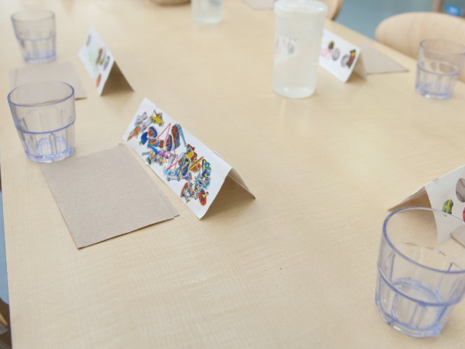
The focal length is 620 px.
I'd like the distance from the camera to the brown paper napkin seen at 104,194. 68.8 centimetres
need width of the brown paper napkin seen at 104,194 11.2 centimetres
